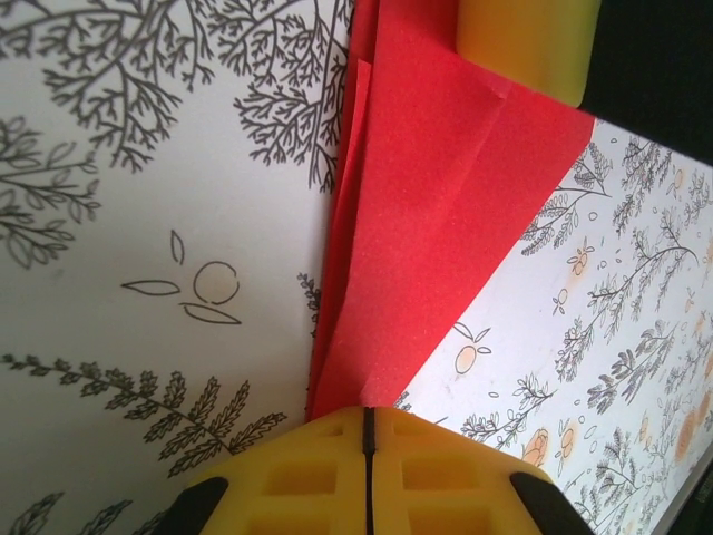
What is the direct line distance between the spot at pixel 427,338 and the spot at pixel 654,341? Answer in millimeters. Roughly is fine. Leave out the unit. Answer: 180
Which is more close to camera, the spot at pixel 477,487 or the spot at pixel 427,338? Answer: spot at pixel 477,487
By how much does the camera's distance to the spot at pixel 654,341 exceed its distance to the spot at pixel 235,79? Answer in millimeters. Roughly is fine. Leave out the unit. Answer: 156
Need depth of the spot at pixel 381,223 from the camera. Answer in millimeters. Roughly is fine. Leave out the unit. Answer: 86
Compute the depth of the spot at pixel 328,103 in camera coordinates. Answer in millimeters. Roughly is fine. Leave out the unit. Answer: 77
Say how far the spot at pixel 477,487 is from the spot at pixel 381,223. Answer in millimeters. Roughly is fine. Leave out the unit. Answer: 49
